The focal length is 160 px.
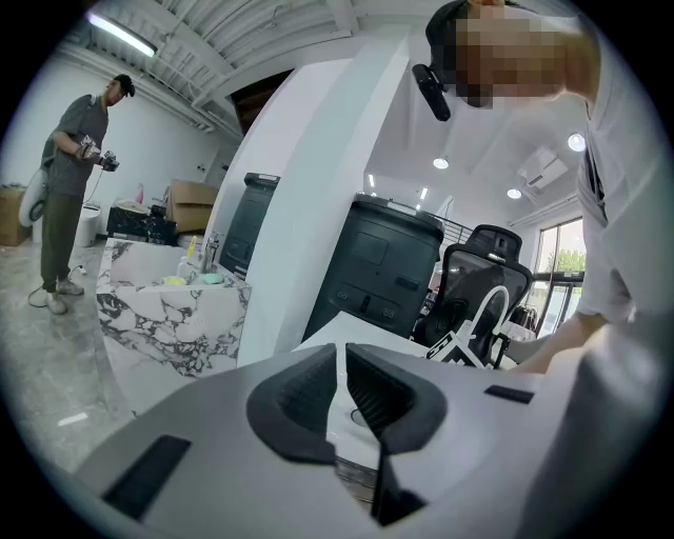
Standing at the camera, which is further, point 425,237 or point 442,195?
point 442,195

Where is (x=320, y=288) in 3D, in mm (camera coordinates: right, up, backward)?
(-82, -103, -758)

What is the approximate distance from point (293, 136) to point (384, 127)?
5.20 m

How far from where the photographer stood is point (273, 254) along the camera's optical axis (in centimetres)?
50.5

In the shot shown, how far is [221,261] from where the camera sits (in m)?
0.92

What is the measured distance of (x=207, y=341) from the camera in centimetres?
40.3

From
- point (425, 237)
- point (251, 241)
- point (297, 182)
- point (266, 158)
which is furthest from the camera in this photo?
point (266, 158)

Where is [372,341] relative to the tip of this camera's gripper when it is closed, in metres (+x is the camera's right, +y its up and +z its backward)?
(0.109, -0.197, -0.391)

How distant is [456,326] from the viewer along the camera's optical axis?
72.8 centimetres

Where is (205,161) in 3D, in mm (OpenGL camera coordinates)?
(-2664, 2152, -2290)

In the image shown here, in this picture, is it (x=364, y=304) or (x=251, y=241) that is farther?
(x=251, y=241)

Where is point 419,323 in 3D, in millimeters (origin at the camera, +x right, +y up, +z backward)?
(505, -346, -885)

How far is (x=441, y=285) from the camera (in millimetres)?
811

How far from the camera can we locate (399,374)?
62 mm

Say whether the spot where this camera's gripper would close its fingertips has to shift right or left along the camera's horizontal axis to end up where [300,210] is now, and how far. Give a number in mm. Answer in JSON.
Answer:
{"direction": "left", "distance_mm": 125}

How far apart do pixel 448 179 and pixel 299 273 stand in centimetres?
658.9

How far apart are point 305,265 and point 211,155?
3862mm

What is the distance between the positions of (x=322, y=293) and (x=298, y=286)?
26.2 centimetres

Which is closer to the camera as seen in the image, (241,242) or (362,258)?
(362,258)

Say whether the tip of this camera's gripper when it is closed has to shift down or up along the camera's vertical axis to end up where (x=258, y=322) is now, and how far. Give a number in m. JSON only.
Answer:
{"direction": "down", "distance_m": 0.145}

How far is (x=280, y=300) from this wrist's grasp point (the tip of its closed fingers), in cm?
43.1

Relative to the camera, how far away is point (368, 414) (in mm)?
77

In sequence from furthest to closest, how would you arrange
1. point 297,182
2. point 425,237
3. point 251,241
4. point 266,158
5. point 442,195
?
1. point 442,195
2. point 266,158
3. point 251,241
4. point 425,237
5. point 297,182

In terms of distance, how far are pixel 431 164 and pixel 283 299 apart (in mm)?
6495

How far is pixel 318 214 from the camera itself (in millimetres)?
463

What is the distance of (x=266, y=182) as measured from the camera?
815mm

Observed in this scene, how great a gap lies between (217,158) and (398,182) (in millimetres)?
5763
